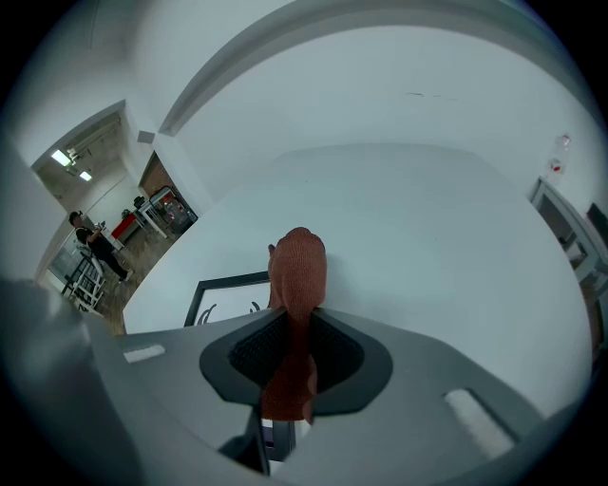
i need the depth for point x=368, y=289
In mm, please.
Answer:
135
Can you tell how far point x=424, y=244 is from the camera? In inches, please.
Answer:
6.0
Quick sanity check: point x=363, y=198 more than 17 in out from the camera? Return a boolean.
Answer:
false
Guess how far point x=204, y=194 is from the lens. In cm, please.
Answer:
165.8
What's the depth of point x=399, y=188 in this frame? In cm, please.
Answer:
25.0
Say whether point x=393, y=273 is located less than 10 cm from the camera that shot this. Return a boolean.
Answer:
false
